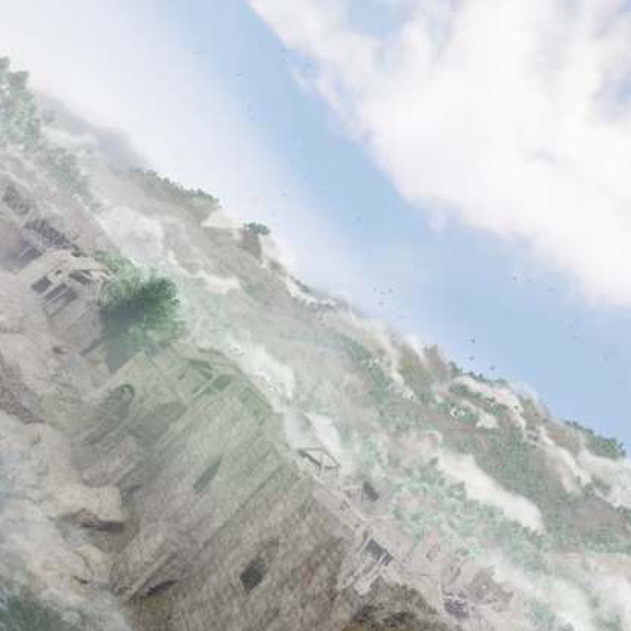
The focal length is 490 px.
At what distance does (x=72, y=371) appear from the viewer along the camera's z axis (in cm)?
5205

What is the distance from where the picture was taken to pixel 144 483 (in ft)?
120

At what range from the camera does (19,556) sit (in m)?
25.6

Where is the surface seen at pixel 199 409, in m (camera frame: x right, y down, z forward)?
(-8.48, 7.05, 38.31)

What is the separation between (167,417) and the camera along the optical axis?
4231 centimetres

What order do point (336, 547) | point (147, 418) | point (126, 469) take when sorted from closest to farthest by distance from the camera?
point (336, 547) < point (126, 469) < point (147, 418)

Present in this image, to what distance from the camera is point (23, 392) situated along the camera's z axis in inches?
1598

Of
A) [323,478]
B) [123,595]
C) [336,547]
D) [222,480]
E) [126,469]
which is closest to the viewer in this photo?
[336,547]

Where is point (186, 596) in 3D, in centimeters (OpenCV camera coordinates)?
(-696, 1548, 2864)

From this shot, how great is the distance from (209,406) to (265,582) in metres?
14.8

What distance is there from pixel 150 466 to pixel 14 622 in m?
14.0

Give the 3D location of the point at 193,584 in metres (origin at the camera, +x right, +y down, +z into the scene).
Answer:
(-6.62, 14.97, 28.90)

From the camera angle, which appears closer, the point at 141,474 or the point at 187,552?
the point at 187,552

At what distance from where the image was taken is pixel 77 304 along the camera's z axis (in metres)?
69.4

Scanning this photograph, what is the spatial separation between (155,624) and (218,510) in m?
6.16

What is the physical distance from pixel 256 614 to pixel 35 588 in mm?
10266

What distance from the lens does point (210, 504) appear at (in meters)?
32.2

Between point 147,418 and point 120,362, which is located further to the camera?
point 120,362

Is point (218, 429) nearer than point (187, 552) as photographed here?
No

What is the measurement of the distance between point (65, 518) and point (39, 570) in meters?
5.74

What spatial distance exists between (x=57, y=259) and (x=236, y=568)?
6245 centimetres

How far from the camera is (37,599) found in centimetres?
2454

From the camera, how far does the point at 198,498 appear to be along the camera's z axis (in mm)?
33097
